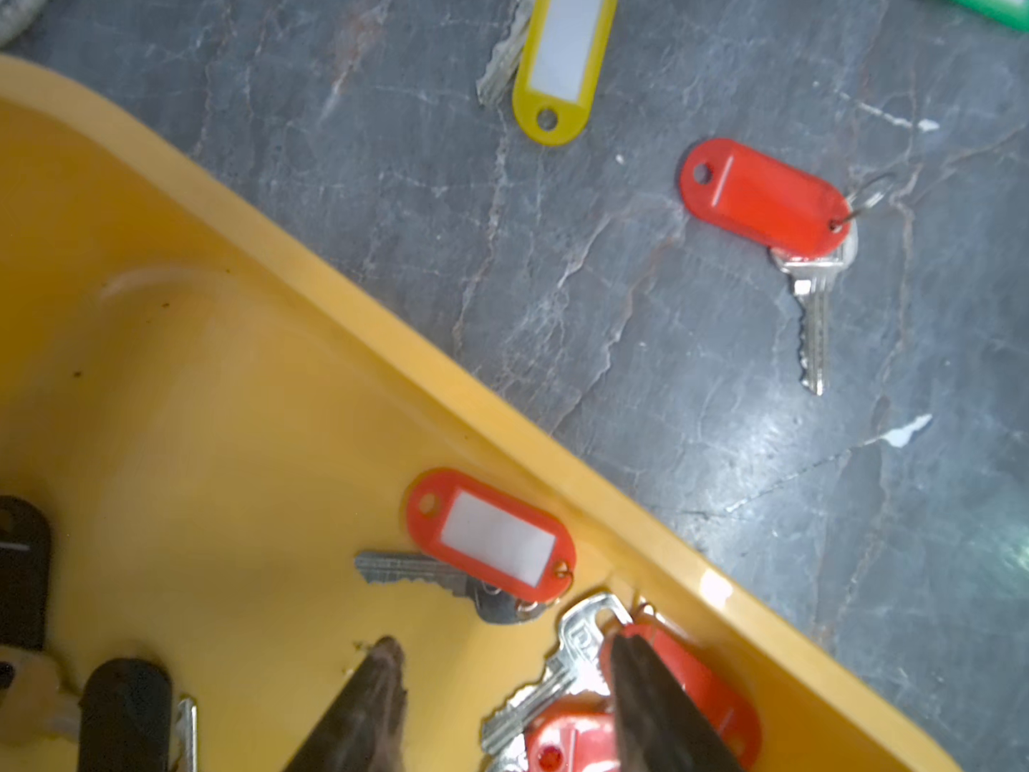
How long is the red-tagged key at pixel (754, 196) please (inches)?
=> 2.0
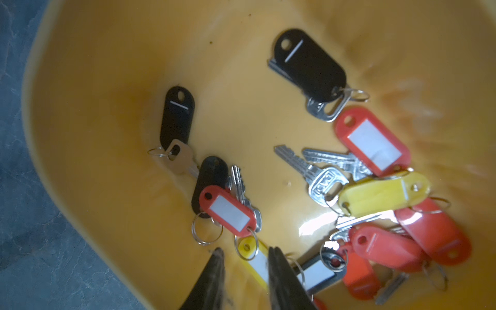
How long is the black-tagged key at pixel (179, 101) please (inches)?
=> 1.4
